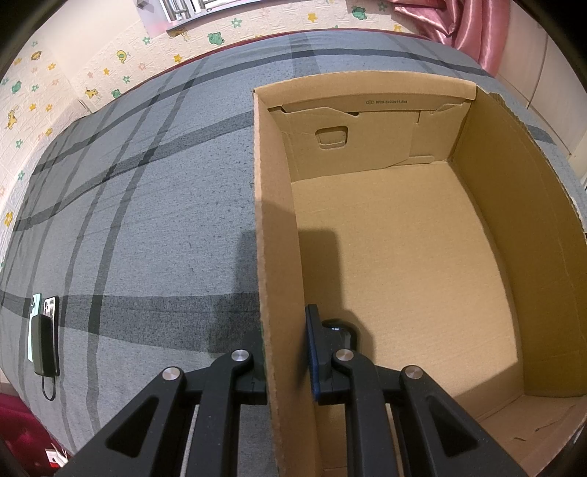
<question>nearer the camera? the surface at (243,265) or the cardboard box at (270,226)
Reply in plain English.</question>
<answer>The nearer to the camera, of the surface at (243,265) and the cardboard box at (270,226), is the cardboard box at (270,226).</answer>
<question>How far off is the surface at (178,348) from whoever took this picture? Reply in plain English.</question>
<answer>In camera coordinates, the surface at (178,348) has a depth of 0.182m.</answer>
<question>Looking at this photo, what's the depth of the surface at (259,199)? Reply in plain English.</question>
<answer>In camera coordinates, the surface at (259,199) has a depth of 0.095m.</answer>
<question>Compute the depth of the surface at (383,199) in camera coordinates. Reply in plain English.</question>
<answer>Along the camera's viewing axis, the surface at (383,199) is 0.206m out.</answer>
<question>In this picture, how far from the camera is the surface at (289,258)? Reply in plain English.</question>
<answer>The distance from the camera to the surface at (289,258) comes out to 0.110m.</answer>
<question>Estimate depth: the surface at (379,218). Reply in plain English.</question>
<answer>Seen from the camera, the surface at (379,218) lies at a depth of 0.199m.</answer>
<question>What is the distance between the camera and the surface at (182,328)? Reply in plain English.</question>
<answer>Judging by eye, the surface at (182,328) is 0.190m from the camera.</answer>
